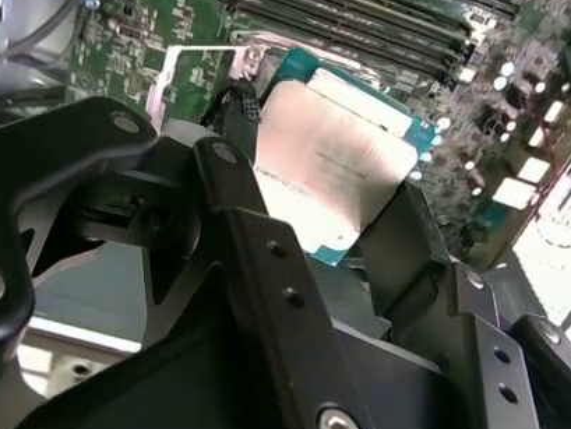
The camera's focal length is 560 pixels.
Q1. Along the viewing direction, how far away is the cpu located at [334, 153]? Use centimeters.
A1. 14.8cm.

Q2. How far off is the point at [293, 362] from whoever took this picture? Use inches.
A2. 2.8in.

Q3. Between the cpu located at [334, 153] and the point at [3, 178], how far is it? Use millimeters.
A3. 87mm.

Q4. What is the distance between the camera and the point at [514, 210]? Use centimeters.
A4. 37.0cm.

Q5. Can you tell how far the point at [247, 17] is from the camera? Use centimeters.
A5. 32.3cm.

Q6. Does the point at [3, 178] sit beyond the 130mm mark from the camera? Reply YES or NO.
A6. NO.

